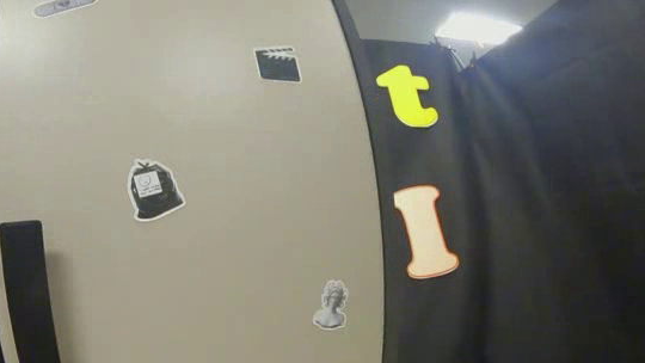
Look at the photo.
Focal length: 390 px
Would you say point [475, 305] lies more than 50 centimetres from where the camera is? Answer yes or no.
yes

